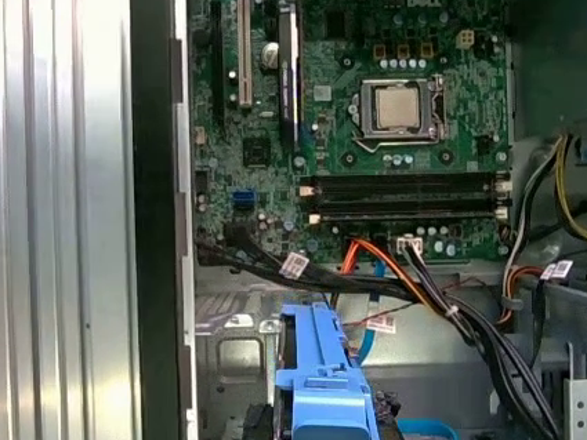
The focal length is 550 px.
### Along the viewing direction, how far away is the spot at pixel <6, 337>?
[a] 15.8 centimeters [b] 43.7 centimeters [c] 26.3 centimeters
b

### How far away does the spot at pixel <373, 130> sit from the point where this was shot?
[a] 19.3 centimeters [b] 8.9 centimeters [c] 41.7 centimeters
c

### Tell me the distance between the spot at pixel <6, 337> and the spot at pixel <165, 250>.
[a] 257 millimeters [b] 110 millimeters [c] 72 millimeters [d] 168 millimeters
a

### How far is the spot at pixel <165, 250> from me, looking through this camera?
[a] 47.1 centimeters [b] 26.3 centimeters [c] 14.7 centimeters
b

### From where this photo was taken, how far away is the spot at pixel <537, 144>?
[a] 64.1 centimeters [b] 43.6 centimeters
b

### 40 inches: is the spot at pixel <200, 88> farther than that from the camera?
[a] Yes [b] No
b

